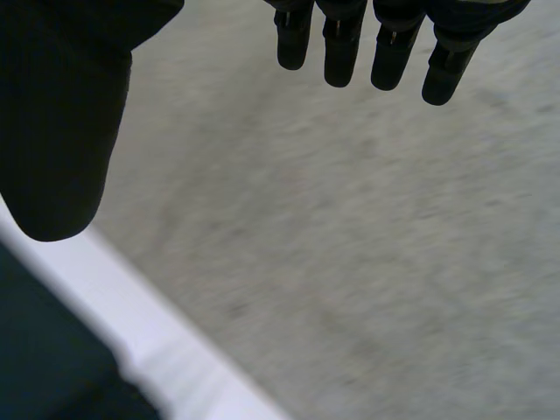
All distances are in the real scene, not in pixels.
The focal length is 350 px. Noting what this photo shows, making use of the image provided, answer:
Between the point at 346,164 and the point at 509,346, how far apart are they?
348 millimetres

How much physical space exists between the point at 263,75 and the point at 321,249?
293mm

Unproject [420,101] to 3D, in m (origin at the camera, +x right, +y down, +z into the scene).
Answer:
(0.216, -0.159, 0.517)

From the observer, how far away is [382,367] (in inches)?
19.87

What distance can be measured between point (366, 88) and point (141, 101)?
1.221ft

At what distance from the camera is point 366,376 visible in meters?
0.51

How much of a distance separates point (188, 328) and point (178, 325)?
0.061ft

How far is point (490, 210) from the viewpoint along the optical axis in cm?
49.5

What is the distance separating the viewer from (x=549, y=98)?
489 millimetres

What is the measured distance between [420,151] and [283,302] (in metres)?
0.31

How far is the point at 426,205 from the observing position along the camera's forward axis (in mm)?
508

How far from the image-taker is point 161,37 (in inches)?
23.08

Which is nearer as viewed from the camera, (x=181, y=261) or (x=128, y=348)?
(x=128, y=348)

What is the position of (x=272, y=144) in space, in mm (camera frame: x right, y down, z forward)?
(-7, -99, 547)

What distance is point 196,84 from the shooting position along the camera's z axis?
0.57 meters

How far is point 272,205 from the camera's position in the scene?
0.54m

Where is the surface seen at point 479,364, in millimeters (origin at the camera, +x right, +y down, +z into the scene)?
(289, 224, 486)

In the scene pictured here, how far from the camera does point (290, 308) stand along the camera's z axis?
0.53 metres

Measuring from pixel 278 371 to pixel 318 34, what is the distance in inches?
20.92
